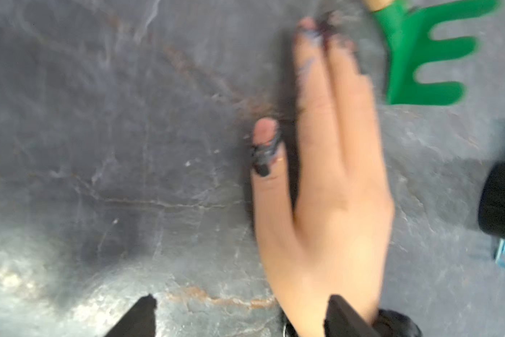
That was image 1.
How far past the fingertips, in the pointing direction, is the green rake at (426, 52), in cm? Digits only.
12.4
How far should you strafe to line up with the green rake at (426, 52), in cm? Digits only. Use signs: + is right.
+13.3
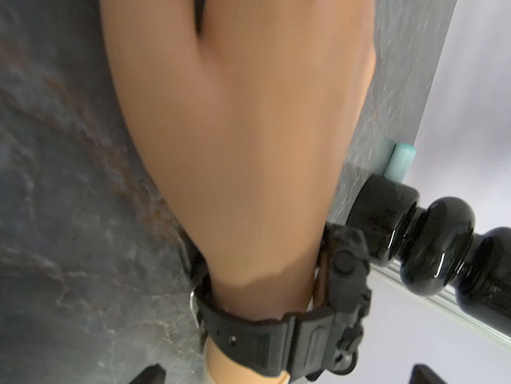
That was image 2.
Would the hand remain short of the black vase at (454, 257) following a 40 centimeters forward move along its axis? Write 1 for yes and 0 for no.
0
